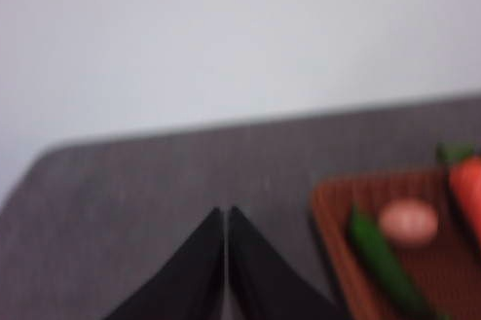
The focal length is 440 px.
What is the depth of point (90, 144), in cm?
77.3
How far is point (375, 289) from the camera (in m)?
0.414
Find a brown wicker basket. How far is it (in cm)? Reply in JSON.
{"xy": [449, 270], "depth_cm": 42.2}
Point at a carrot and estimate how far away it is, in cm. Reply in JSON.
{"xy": [470, 176], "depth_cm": 44.0}
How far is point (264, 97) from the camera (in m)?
0.763
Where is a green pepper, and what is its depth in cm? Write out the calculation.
Position in the image: (378, 258)
Opposite edges: (379, 285), (401, 267)
Span in pixels = sqrt((401 - 379)^2 + (285 - 267)^2) = 28 px
True span ≈ 2.6 cm
Distance from the camera = focal length * true span / span in pixels = 440 * 2.6 / 28 = 40.9 cm
